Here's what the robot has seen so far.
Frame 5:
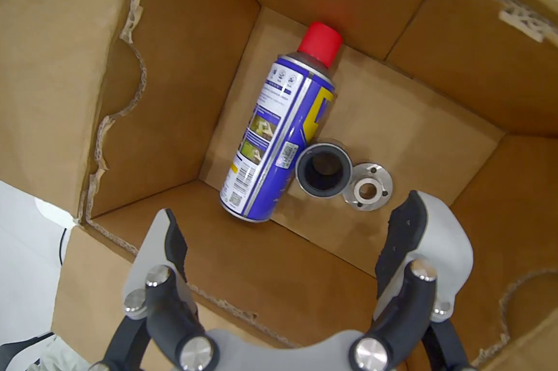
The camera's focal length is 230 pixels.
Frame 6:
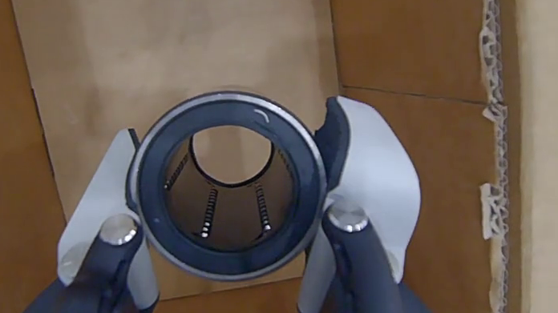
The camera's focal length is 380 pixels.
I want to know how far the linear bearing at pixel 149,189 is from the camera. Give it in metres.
0.097 m

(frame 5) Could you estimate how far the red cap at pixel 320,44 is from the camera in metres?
0.194 m

